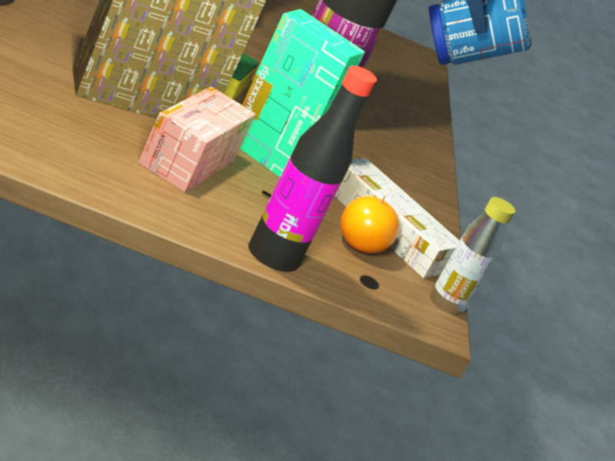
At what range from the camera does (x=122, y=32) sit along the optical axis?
1699 millimetres

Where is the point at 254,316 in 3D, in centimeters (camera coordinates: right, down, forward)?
(-9.7, 15.6, 274.6)

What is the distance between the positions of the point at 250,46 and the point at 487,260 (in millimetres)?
576

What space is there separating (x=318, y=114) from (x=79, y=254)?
3.442 feet

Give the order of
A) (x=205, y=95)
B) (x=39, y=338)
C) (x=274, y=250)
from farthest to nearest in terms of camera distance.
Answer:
(x=39, y=338) → (x=205, y=95) → (x=274, y=250)

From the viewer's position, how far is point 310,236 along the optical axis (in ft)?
5.206

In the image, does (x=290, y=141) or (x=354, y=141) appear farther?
(x=354, y=141)

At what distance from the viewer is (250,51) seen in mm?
2046

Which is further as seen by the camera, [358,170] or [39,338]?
[39,338]

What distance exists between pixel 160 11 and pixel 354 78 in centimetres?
29.8

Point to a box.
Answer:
(414, 223)

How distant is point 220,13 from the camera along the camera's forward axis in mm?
1708

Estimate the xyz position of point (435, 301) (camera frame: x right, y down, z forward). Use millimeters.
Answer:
(142, 79, 1676)

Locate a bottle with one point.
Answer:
(472, 258)

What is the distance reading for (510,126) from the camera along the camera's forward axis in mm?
4038

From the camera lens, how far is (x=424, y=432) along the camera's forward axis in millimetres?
2664

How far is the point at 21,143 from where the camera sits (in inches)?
62.82

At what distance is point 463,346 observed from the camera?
5.343 feet

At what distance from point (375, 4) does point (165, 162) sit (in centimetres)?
36.3
